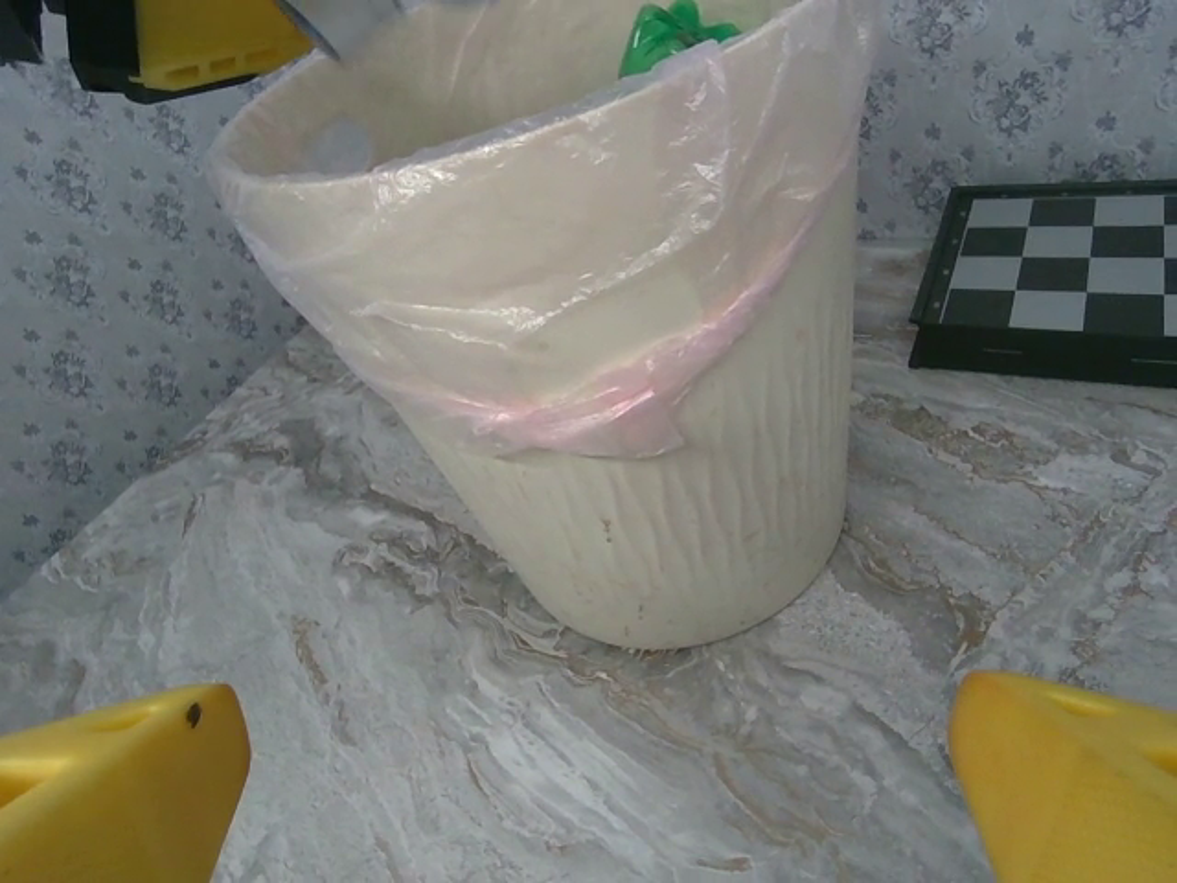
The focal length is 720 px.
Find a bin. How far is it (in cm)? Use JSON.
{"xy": [585, 271], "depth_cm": 20.7}
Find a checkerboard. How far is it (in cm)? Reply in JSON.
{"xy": [1049, 280], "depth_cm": 47.2}
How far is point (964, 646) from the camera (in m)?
0.360
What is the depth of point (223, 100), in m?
0.761
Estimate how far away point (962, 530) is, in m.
0.406
